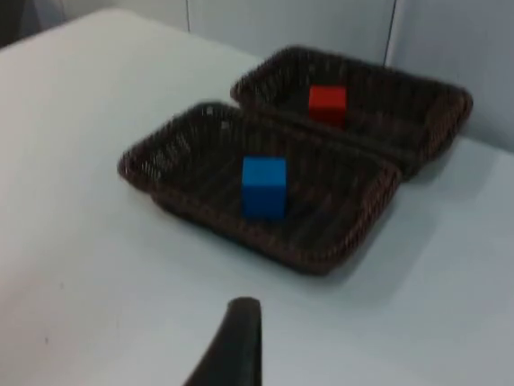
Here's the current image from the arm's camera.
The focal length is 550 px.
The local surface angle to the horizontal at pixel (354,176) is 70°.
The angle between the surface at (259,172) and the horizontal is 0°.
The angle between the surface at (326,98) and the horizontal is 3°.
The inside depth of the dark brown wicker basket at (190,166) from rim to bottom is 1.9in.
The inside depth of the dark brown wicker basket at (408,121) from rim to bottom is 2.3in.
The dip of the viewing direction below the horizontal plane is 40°.
